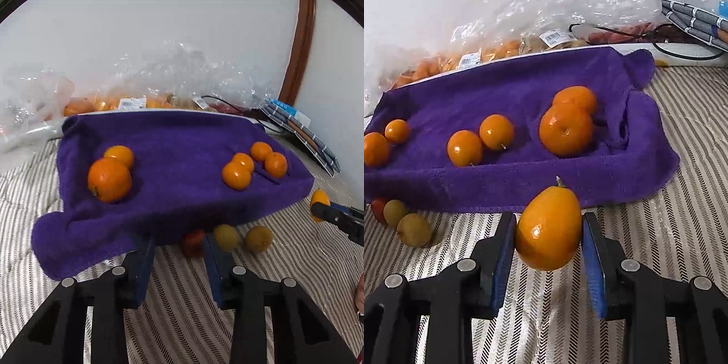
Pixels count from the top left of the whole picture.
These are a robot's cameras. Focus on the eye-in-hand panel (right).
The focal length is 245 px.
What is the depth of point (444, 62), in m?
0.430
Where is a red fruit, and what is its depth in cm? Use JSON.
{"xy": [377, 208], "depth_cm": 18.0}
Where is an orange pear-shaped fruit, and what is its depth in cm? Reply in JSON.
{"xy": [550, 228], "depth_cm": 10.1}
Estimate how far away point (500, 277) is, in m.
0.077
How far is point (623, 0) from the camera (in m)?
0.331
